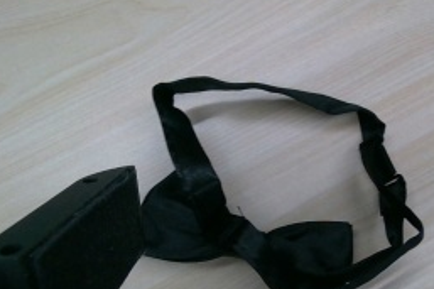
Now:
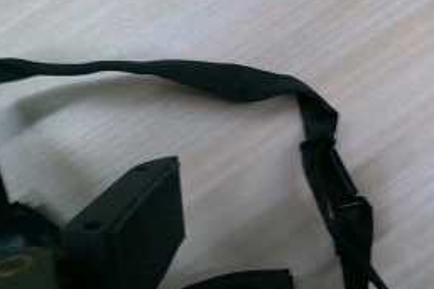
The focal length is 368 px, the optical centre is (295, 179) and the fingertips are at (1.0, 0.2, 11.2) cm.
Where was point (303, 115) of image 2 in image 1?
[361, 126]
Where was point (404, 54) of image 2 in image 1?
[427, 96]
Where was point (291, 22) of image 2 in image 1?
[356, 74]
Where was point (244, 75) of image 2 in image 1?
[327, 101]
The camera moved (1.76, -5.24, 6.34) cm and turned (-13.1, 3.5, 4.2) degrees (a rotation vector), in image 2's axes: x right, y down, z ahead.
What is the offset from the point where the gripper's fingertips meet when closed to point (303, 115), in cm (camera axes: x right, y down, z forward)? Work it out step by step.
In image 1: (361, 126)
Lens distortion: small
Corrected for the turn = (361, 126) rotated by (13.1, -3.5, -4.2) degrees = (334, 32)
Disparity in y = 32 − 115 = -83 px
Pixels from centre = 32 − 179 = -147 px
Depth = (focal length × move down − pixels from centre × move ahead) ÷ disparity = (368 × (-5.24) − (-147) × 6.34) ÷ (-83) = (-1928.32 − (-931.98)) ÷ (-83) = -996.34 ÷ (-83) = 12.0 cm
Right of the camera = (x − centre x) × depth ÷ focal length = (303 − 295) × 12.0 ÷ 368 = 0.3 cm
Down from the camera = (y − centre y) × depth ÷ focal length = (115 − 179) × 12.0 ÷ 368 = -2.1 cm
Offset = (right, down, depth) − fingertips = (0.3, -2.1, 12.0) − (1.0, 0.2, 11.2) = (-0.7, -2.3, 0.8) cm
Between the fingers? no
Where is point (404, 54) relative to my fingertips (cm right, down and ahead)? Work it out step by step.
In image 1: (427, 96)
Lens distortion: small
Corrected for the turn = (427, 96) rotated by (13.1, -3.5, -4.2) degrees = (402, -6)
Disparity in y = -6 − 54 = -60 px
Pixels from centre = -6 − 179 = -185 px
Depth = (focal length × move down − pixels from centre × move ahead) ÷ disparity = (368 × (-5.24) − (-185) × 6.34) ÷ (-60) = (-1928.32 − (-1172.9)) ÷ (-60) = -755.42 ÷ (-60) = 12.6 cm
Right of the camera = (x − centre x) × depth ÷ focal length = (404 − 295) × 12.6 ÷ 368 = 3.7 cm
Down from the camera = (y − centre y) × depth ÷ focal length = (54 − 179) × 12.6 ÷ 368 = -4.3 cm
Offset = (right, down, depth) − fingertips = (3.7, -4.3, 12.6) − (1.0, 0.2, 11.2) = (2.7, -4.5, 1.4) cm
Between the fingers? no
